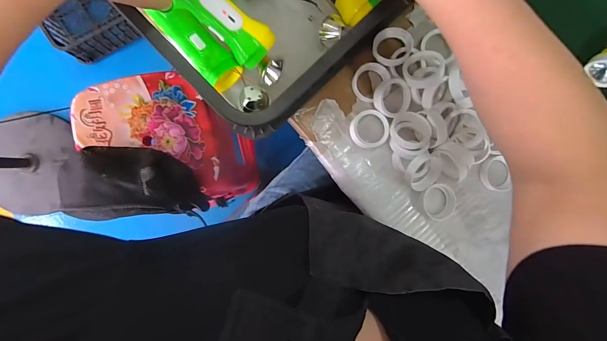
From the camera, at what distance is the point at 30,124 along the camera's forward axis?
3.304 feet

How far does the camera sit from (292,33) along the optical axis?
40.4 cm

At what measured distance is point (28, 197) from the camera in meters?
0.959

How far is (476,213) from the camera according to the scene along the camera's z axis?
0.438 m

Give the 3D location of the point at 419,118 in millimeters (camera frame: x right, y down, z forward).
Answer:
(160, -71, 400)

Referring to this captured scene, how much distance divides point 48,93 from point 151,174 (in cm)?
87.2

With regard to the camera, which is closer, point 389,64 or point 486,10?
point 486,10

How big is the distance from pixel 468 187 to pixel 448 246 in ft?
0.307

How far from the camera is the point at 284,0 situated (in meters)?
0.394

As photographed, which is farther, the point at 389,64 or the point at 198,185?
the point at 198,185

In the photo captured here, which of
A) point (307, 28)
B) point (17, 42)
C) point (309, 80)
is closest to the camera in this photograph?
point (17, 42)

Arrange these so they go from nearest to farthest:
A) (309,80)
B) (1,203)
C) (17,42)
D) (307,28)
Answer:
(17,42), (309,80), (307,28), (1,203)

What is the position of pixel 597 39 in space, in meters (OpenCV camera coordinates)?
(0.465, -0.208, 0.461)

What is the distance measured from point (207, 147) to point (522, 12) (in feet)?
1.800

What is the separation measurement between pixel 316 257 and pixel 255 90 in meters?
0.230

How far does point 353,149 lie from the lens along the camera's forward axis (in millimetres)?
414

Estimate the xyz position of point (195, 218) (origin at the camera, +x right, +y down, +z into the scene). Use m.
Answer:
(-0.208, 0.093, 0.561)

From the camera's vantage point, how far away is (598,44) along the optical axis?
45.8 cm

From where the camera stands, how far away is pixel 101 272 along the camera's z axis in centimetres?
18.0

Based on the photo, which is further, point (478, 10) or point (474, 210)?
point (474, 210)

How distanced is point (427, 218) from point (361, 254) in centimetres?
22.3

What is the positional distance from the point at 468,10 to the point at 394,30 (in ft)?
0.672

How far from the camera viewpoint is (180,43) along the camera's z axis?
13.31 inches
